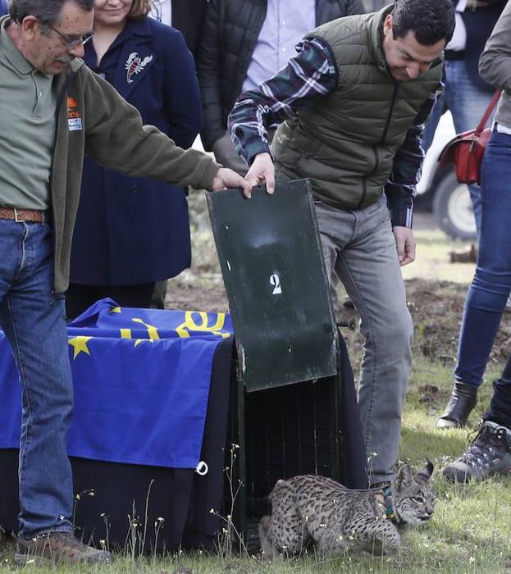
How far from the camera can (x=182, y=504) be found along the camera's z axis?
26.6ft

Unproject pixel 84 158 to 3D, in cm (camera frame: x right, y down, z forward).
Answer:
(-76, -57, 1020)

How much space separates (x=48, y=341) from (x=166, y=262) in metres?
2.47

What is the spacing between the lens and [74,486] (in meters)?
8.49

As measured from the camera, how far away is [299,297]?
848 cm

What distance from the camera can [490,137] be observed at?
36.3 feet

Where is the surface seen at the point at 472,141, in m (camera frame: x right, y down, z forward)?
(1.06, -0.71, 11.18)

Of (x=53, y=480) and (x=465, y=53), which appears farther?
(x=465, y=53)

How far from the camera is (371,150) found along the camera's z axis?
9.48 m

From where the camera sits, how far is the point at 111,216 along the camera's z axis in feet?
33.7

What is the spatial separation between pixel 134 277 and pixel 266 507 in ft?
5.66

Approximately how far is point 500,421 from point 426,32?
244 cm

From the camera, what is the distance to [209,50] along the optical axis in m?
11.7

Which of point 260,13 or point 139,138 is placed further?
point 260,13

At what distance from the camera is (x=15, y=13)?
24.8 ft

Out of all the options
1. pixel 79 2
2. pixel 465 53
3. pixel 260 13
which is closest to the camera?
pixel 79 2

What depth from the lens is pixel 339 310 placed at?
15078 mm

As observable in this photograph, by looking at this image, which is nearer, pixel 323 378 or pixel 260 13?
pixel 323 378

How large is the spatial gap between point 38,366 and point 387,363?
2133 millimetres

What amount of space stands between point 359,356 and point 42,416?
6113mm

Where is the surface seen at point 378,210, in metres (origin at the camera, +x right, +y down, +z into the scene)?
(0.53, -0.33, 9.80)

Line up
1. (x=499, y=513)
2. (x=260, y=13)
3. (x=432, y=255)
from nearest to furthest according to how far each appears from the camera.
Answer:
1. (x=499, y=513)
2. (x=260, y=13)
3. (x=432, y=255)

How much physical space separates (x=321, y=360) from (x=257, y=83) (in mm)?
3572
